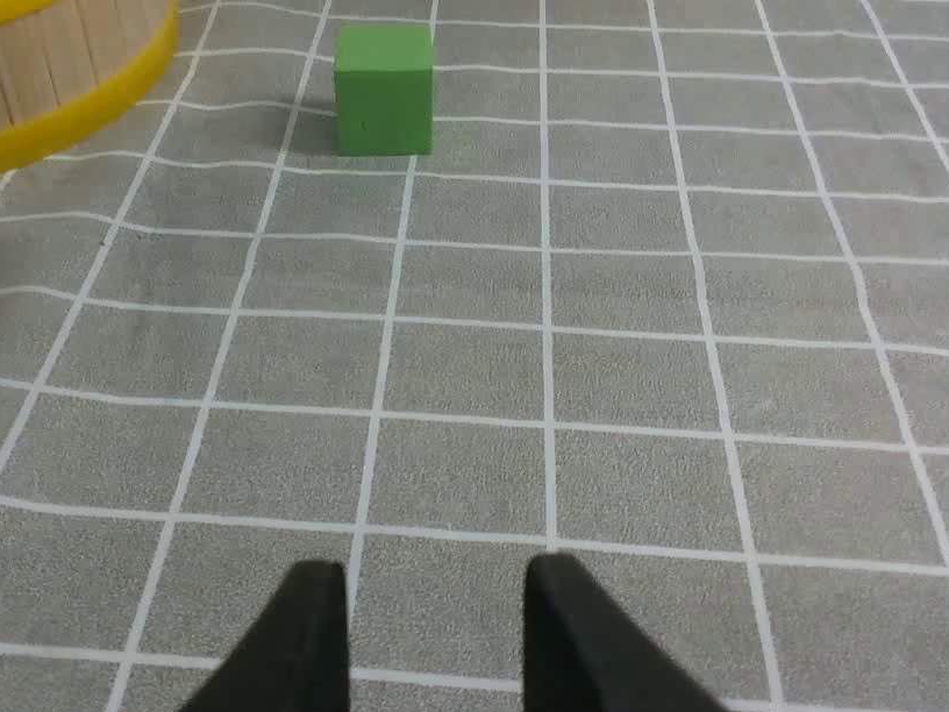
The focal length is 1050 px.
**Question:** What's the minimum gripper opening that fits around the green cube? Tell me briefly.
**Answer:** The real width of the green cube is roughly 3.3 centimeters.

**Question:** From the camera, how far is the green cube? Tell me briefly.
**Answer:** The green cube lies at roughly 35.3 centimeters from the camera.

